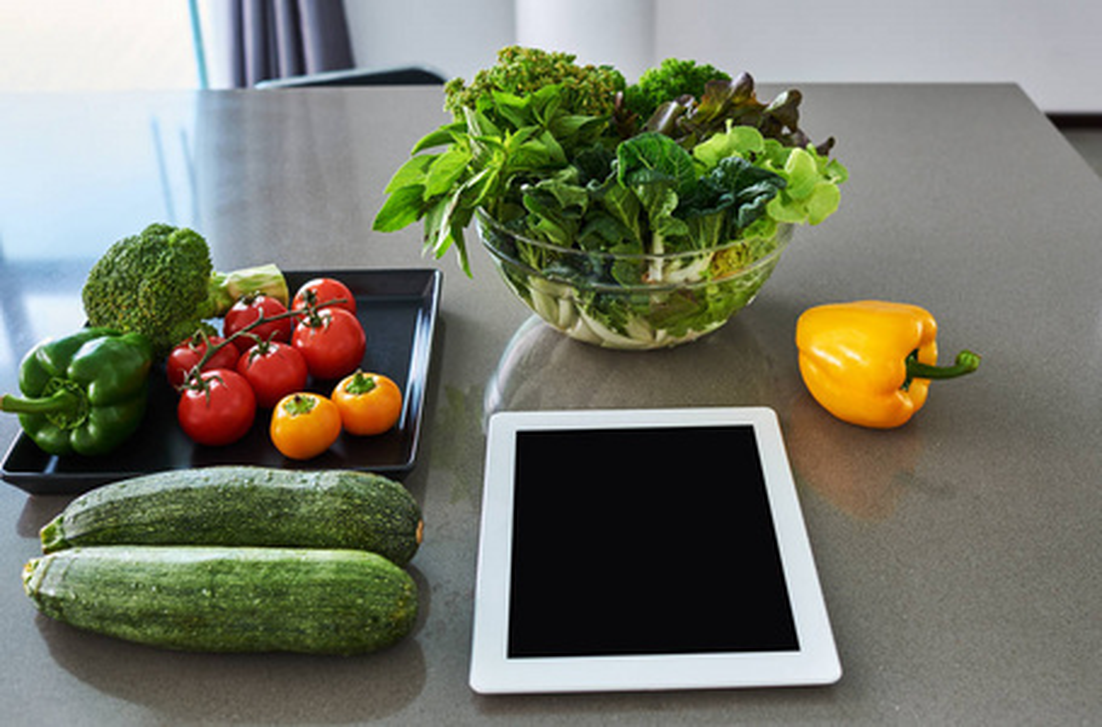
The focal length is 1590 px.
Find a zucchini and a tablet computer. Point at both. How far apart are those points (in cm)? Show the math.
Zucchini: pixel (228, 599), depth: about 86.9 cm
Tablet computer: pixel (645, 553), depth: about 94.2 cm
Gap in the image plane: about 23.3 cm
Depth gap = 94.2 - 86.9 = 7.3 cm
Straight-line distance = sqrt(gap in the image plane^2 + depth gap^2) = sqrt(23.3^2 + 7.3^2) = 24.4 cm
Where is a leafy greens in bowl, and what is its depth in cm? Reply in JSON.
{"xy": [618, 192], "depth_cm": 98.1}
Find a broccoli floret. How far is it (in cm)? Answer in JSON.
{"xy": [168, 287], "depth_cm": 106.7}
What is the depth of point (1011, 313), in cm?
116.8
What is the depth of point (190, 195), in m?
1.373
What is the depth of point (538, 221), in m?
1.007
